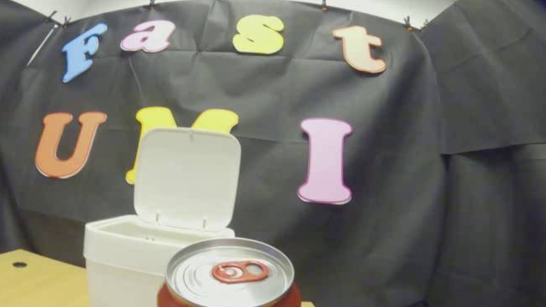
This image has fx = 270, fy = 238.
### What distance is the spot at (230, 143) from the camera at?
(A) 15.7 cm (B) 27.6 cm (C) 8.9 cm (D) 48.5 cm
D

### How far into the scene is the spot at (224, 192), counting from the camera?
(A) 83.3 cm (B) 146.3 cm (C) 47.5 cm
C

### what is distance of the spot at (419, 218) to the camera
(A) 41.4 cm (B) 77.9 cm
B

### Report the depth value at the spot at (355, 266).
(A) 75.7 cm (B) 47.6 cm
A

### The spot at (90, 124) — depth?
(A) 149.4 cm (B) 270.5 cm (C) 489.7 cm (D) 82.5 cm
D

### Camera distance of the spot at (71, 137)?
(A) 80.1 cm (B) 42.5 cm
A

